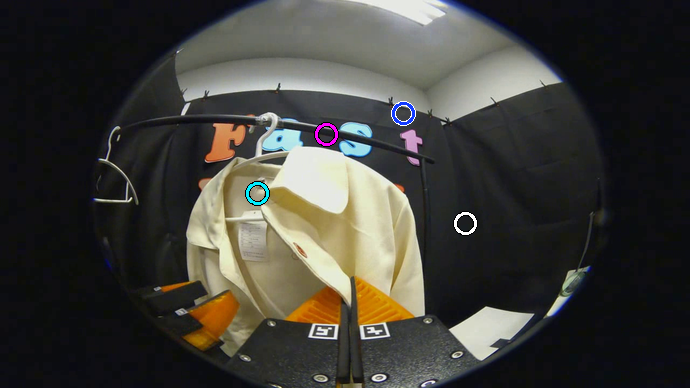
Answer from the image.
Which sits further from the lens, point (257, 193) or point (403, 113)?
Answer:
Looks like point (403, 113).
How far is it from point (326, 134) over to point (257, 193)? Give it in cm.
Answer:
Approximately 17.9 cm.
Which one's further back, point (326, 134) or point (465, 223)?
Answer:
Point (465, 223) is further.
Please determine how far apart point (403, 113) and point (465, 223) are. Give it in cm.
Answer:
Somewhere around 101.3 cm.
